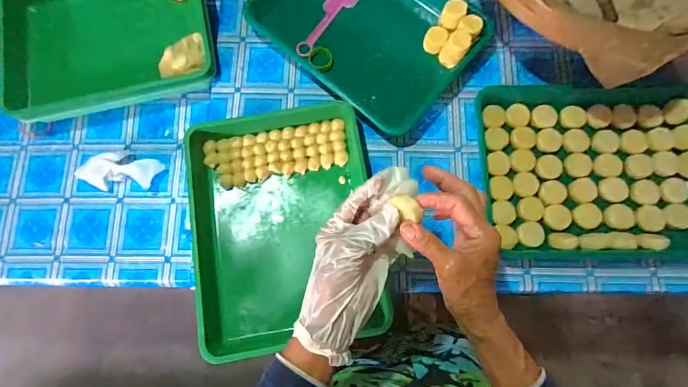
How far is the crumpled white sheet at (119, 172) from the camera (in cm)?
65.2
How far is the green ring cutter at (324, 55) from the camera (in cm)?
66.8
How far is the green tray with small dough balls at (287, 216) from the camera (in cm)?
59.6
